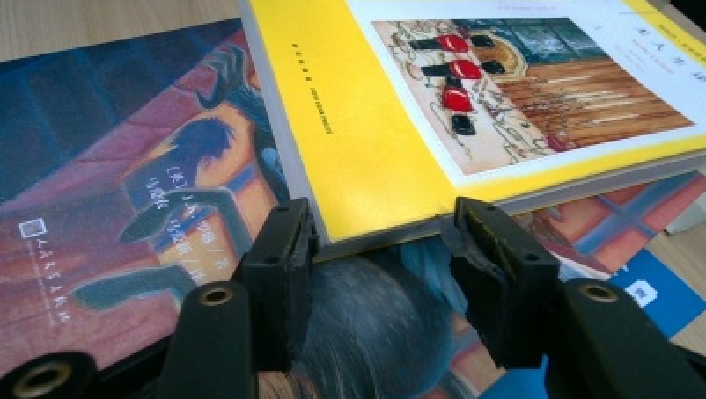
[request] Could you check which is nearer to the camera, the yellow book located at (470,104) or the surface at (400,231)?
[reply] The surface at (400,231)
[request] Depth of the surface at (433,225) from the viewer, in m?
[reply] 0.110 metres
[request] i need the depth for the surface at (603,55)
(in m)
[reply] 0.171 metres
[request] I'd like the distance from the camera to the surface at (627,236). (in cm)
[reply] 13.6 centimetres
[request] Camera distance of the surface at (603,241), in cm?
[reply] 13.3 centimetres
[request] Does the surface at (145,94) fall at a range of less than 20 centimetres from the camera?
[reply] Yes
